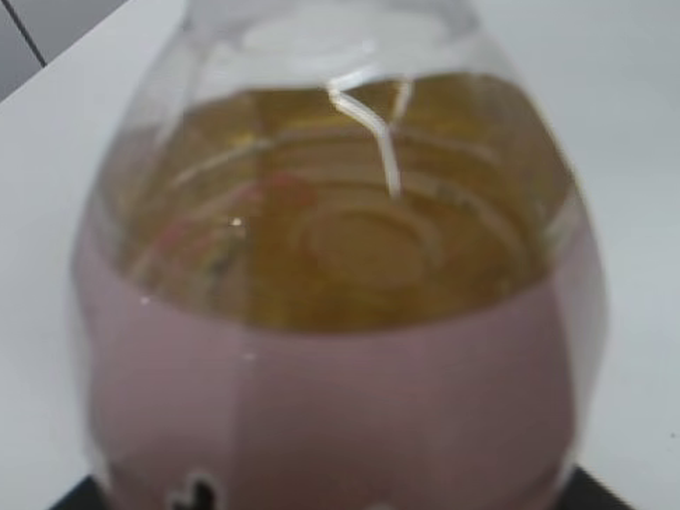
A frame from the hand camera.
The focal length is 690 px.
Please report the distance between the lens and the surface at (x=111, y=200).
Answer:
Close to 14.3 inches.
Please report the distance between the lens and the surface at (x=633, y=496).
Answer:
Close to 8.2 inches.
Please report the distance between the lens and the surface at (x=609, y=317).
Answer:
Close to 9.8 inches.
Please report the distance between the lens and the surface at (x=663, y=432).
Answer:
Close to 8.6 inches.
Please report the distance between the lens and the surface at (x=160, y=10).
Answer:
Close to 18.6 inches.
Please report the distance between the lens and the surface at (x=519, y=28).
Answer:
Close to 14.5 inches.
